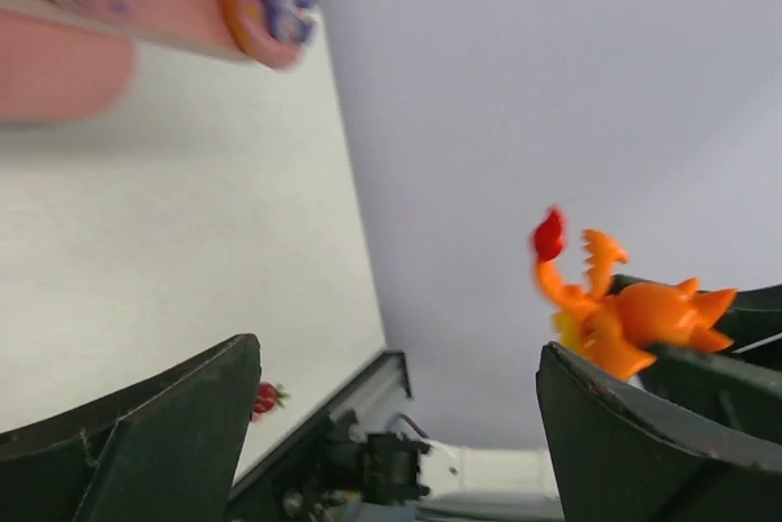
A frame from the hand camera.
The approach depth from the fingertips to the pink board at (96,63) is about 28.9 cm.
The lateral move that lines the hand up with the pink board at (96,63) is 23.8 cm to the left.
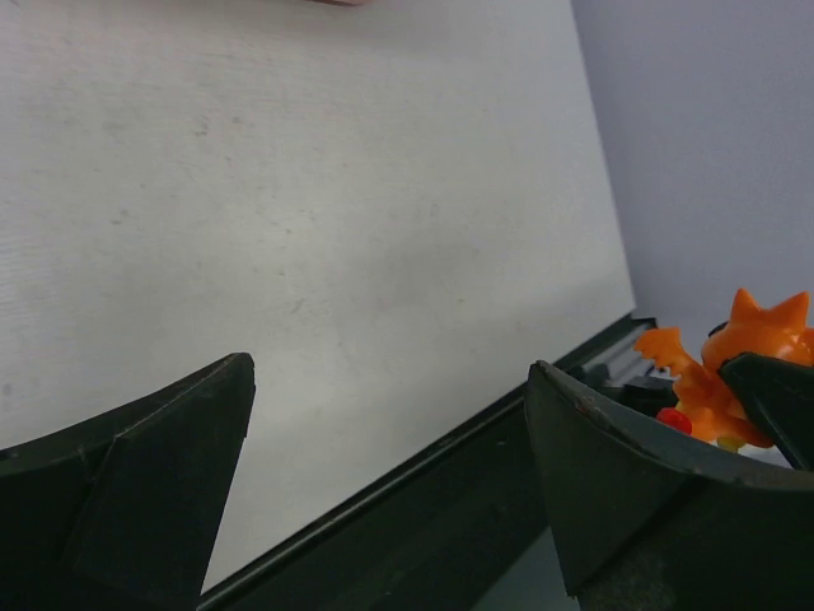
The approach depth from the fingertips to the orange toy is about 4.1 cm.
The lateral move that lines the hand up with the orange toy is 15.4 cm to the right.
